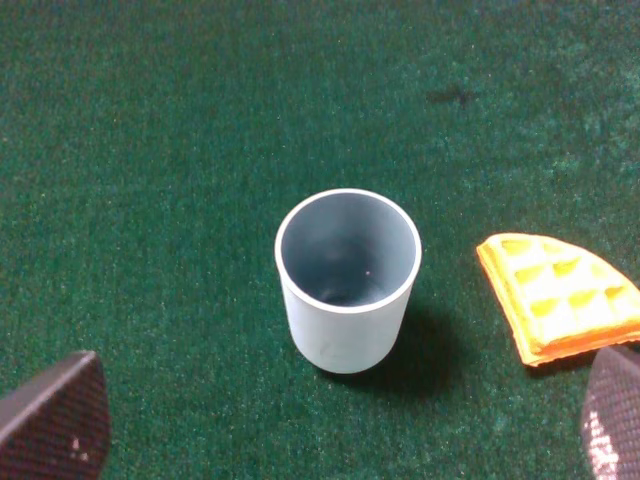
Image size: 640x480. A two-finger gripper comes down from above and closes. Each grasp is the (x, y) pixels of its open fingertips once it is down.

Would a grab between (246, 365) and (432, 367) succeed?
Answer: No

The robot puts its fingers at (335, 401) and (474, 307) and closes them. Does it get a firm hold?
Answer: No

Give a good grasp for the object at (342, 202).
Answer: [[261, 270], [431, 282]]

